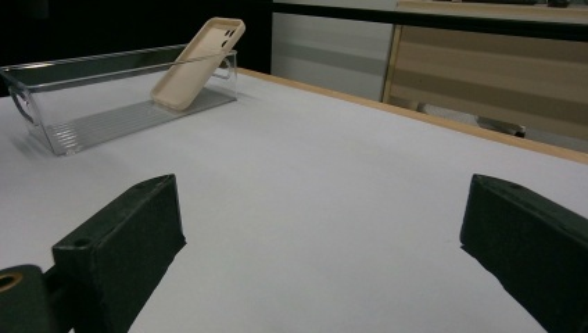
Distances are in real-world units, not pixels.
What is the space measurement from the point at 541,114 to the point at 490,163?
1157 millimetres

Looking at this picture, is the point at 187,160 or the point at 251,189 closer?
the point at 251,189

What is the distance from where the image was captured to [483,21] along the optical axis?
90.5 cm

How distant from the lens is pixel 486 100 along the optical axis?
127.0 centimetres

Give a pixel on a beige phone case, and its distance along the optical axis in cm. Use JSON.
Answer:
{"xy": [197, 63], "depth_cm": 40.5}

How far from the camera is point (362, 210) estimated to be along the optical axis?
249 mm

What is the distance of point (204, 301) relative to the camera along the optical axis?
0.570 feet

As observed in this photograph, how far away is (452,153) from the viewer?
0.339 m

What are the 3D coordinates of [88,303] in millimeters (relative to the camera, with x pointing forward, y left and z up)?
(59, 40, -27)

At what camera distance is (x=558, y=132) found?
3.809ft

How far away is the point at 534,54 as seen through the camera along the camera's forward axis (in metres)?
1.106

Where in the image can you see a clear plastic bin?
(104, 104)

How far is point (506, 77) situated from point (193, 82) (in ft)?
4.192

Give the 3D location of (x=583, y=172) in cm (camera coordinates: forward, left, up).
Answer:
(30.7, -29.7, -0.6)

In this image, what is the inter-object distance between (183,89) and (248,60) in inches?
45.81

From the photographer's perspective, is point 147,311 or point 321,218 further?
point 321,218

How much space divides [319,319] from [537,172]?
0.284 meters

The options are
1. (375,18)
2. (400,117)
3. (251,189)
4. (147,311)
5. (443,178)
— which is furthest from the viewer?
(375,18)

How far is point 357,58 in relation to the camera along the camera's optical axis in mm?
1518
